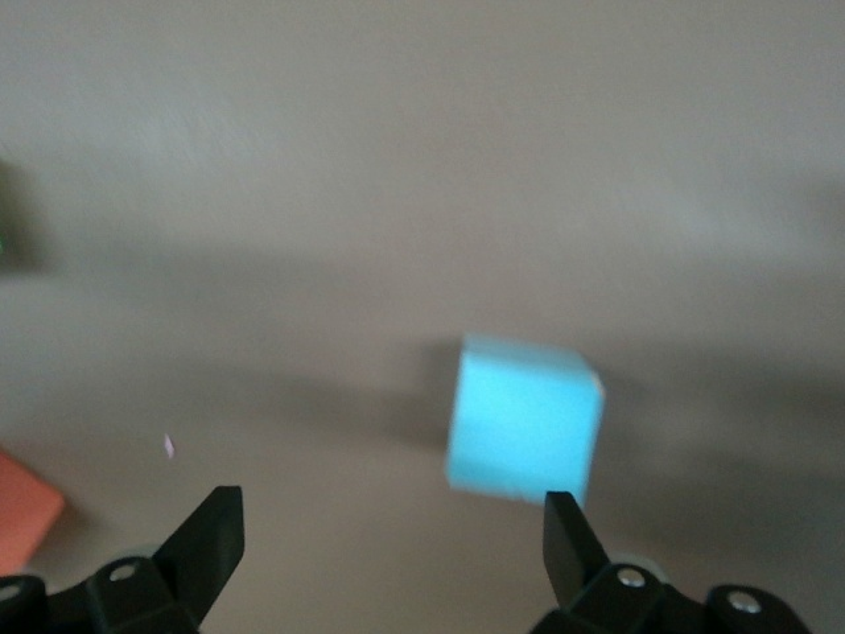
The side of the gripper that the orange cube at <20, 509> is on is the left.
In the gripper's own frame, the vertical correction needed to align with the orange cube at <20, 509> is 6 centimeters down.
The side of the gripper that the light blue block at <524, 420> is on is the right.
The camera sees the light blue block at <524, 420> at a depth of 22 centimeters.
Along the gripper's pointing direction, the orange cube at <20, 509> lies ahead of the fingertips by 13 centimeters.
